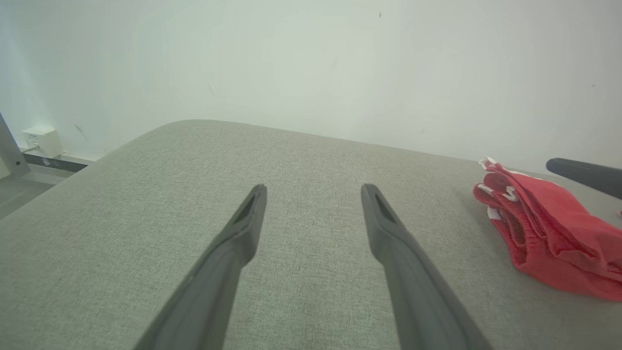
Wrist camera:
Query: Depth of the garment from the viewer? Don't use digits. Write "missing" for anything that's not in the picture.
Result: twenty-one centimetres
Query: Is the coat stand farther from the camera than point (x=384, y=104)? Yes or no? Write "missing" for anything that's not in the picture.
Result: missing
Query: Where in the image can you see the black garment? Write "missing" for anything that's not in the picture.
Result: missing
